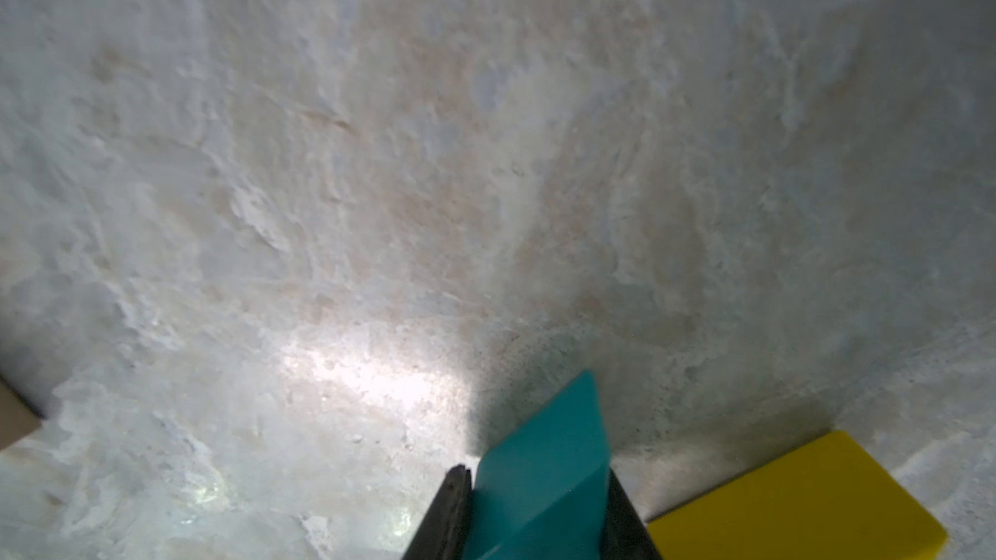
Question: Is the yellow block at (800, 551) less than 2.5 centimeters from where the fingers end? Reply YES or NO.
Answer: NO.

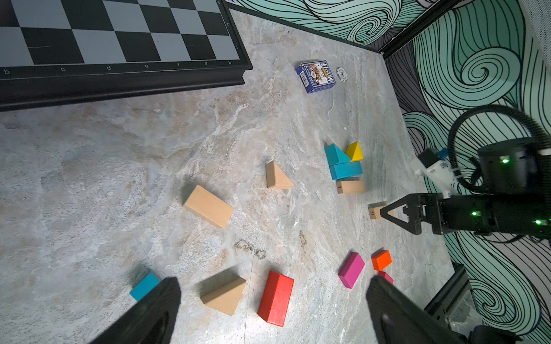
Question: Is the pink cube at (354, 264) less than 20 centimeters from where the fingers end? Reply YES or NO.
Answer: NO.

